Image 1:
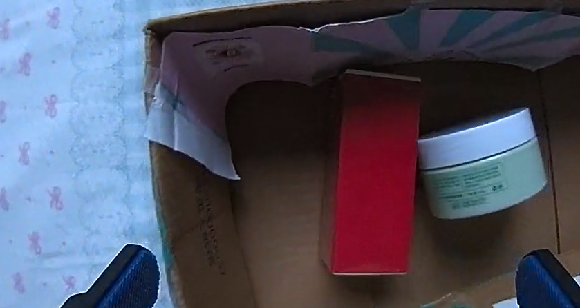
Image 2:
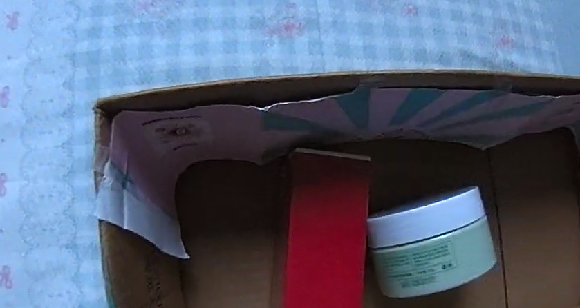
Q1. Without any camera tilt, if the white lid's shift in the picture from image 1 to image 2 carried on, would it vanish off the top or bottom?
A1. bottom

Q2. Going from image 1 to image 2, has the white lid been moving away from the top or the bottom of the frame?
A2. the top

